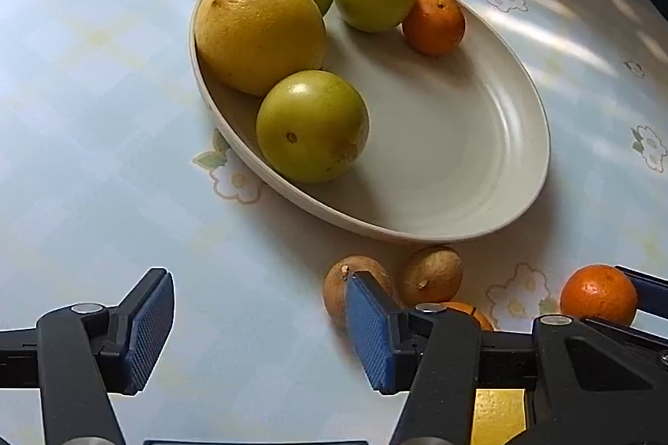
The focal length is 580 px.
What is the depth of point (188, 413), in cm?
18.6
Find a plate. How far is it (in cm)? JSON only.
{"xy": [453, 162], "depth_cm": 28.6}
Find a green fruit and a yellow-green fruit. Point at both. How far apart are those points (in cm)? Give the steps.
Green fruit: pixel (312, 127), depth ≈ 22.4 cm
Yellow-green fruit: pixel (257, 23), depth ≈ 23.7 cm
Gap across the image ≈ 4.9 cm
Depth gap = 23.7 - 22.4 = 1.3 cm
Distance = √(gap across the image² + depth gap²) = √(4.9² + 1.3²) = 5.1 cm
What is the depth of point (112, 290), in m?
0.207
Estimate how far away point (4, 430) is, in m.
0.163
